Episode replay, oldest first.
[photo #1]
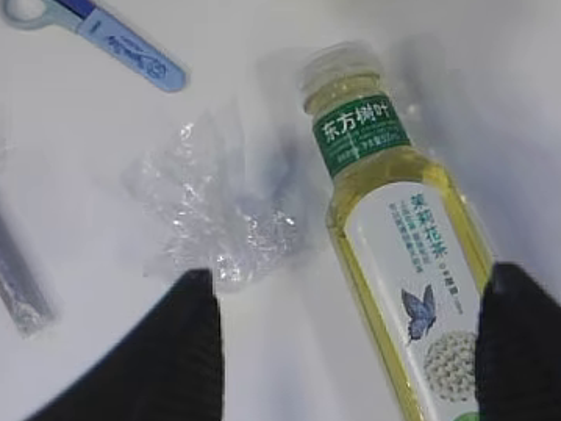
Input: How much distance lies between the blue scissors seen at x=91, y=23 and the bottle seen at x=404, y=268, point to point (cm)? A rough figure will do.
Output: About 23 cm.
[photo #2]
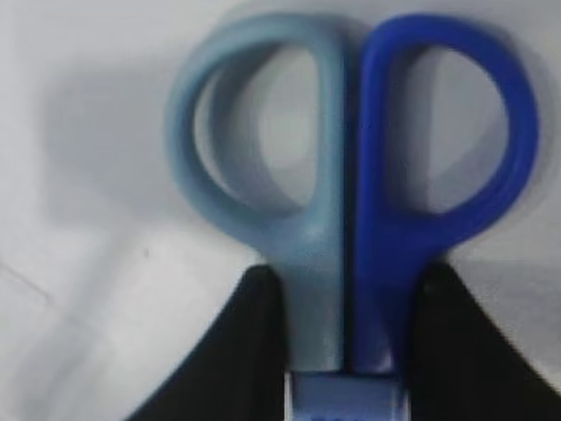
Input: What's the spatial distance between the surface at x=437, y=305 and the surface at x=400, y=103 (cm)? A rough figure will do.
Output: About 3 cm.
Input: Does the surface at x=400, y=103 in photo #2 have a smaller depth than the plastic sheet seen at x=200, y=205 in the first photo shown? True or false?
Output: True.
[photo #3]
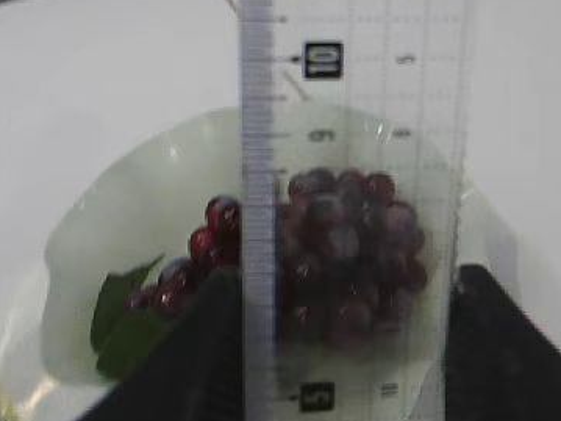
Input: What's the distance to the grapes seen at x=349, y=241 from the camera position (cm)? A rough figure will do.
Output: About 11 cm.
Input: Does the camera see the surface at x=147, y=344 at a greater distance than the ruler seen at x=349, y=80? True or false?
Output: True.
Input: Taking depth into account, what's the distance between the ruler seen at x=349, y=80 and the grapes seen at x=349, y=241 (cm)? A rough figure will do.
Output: About 2 cm.
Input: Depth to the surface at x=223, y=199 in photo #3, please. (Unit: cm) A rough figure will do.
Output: About 39 cm.
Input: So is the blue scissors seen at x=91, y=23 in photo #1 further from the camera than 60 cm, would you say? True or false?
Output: False.
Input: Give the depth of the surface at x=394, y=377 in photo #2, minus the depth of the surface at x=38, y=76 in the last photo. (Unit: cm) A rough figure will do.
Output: -48 cm.
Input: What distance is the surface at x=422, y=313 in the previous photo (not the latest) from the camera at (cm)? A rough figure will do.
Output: About 11 cm.
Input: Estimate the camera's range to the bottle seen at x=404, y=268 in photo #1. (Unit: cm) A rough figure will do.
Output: About 32 cm.
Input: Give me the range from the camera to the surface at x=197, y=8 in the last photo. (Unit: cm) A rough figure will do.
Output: About 65 cm.
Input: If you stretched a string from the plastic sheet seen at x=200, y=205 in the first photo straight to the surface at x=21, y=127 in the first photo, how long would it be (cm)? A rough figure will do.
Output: About 11 cm.
